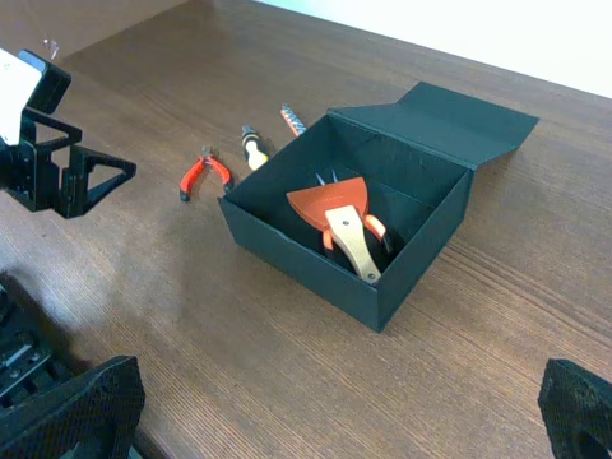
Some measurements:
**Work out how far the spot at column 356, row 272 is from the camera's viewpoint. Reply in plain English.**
That's 420 millimeters.

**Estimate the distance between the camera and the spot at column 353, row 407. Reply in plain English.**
The camera is 361 millimeters from the spot at column 353, row 407.

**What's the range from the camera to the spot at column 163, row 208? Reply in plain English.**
Close to 562 millimeters.

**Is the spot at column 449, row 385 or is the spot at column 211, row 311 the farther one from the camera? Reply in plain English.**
I think the spot at column 211, row 311.

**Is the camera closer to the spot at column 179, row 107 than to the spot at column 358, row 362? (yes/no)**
No.

